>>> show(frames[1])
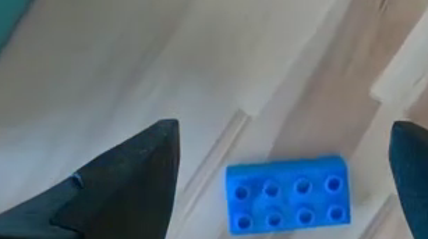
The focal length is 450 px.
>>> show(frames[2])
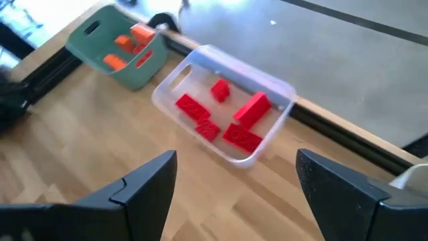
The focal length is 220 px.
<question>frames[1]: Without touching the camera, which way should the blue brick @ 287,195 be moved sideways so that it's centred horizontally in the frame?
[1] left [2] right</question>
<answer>1</answer>
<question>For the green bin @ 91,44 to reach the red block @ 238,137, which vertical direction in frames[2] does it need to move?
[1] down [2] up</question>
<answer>1</answer>
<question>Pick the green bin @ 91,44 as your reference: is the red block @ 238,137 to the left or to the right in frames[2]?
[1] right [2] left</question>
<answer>1</answer>
